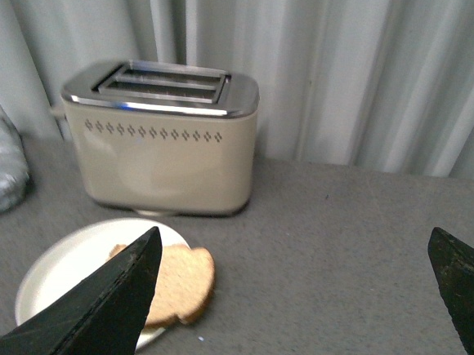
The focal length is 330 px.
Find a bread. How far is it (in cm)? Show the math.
Location: (185, 273)
Opposite edges: (175, 321), (192, 249)
Span in pixels = sqrt((192 - 175)^2 + (321 - 249)^2) = 74 px
Physical span ≈ 8.6 cm
Distance = focal length * physical span / span in pixels = 330 * 8.6 / 74 = 38.4 cm
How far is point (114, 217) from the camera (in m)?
0.479
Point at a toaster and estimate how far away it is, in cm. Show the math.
Location: (164, 132)
Opposite edges: (70, 130), (253, 146)
Span in pixels = sqrt((253 - 70)^2 + (146 - 130)^2) = 184 px
Physical span ≈ 23.7 cm
Distance = focal length * physical span / span in pixels = 330 * 23.7 / 184 = 42.5 cm
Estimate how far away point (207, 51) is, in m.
0.576
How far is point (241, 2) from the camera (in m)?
0.552
